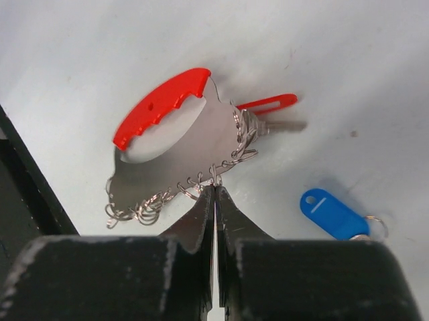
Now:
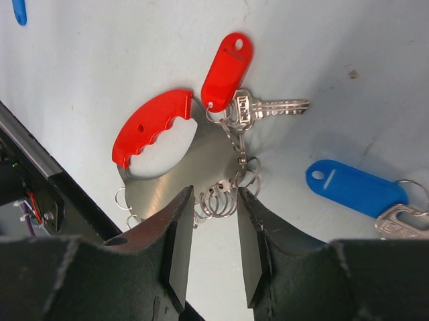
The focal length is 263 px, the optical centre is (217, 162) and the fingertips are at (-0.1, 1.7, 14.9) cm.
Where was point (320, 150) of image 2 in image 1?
[314, 182]
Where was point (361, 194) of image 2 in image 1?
[339, 222]
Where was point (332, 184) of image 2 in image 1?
[319, 210]
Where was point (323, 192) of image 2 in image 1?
[310, 215]
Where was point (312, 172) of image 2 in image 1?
[307, 197]
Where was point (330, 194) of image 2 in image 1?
[315, 217]
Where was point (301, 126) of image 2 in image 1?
[306, 159]
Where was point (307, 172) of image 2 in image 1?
[303, 195]
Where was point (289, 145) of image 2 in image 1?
[292, 172]
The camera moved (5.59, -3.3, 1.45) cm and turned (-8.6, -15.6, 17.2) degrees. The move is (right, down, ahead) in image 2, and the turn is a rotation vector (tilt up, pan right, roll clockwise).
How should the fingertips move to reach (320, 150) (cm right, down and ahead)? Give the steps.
In image 1: (314, 182)
Lens distortion: small
Without the rotation = (314, 182) rotated by (8.6, 15.6, -17.2) degrees = (403, 96)
Parallax in x = 403 - 320 = 83 px
Pixels from centre = 403 - 217 = 186 px
Depth = (focal length * move right - pixels from centre * move ahead) / parallax = (263 * 5.59 - 186 * 1.45) / 83 = (1470.17 - 269.7) / 83 = 1200.47 / 83 = 14.5 cm
Right of the camera = (x - centre x) * depth / focal length = (320 - 217) * 14.5 / 263 = 5.7 cm
Down from the camera = (y - centre y) * depth / focal length = (150 - 162) * 14.5 / 263 = -0.7 cm
From the fingertips = (right, down, depth) - fingertips = (5.7, -0.7, 14.5) - (-0.1, 1.7, 14.9) = (5.8, -2.4, -0.4) cm
If I closed now, would that point be between the fingertips? no
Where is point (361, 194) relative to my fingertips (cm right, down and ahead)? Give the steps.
In image 1: (339, 222)
Lens distortion: small
Without the rotation = (339, 222) rotated by (8.6, 15.6, -17.2) degrees = (447, 132)
Parallax in x = 447 - 361 = 86 px
Pixels from centre = 447 - 217 = 230 px
Depth = (focal length * move right - pixels from centre * move ahead) / parallax = (263 * 5.59 - 230 * 1.45) / 86 = (1470.17 - 333.5) / 86 = 1136.67 / 86 = 13.2 cm
Right of the camera = (x - centre x) * depth / focal length = (361 - 217) * 13.2 / 263 = 7.2 cm
Down from the camera = (y - centre y) * depth / focal length = (194 - 162) * 13.2 / 263 = 1.6 cm
From the fingertips = (right, down, depth) - fingertips = (7.2, 1.6, 13.2) - (-0.1, 1.7, 14.9) = (7.3, -0.1, -1.7) cm
If I closed now, would that point be between the fingertips? no
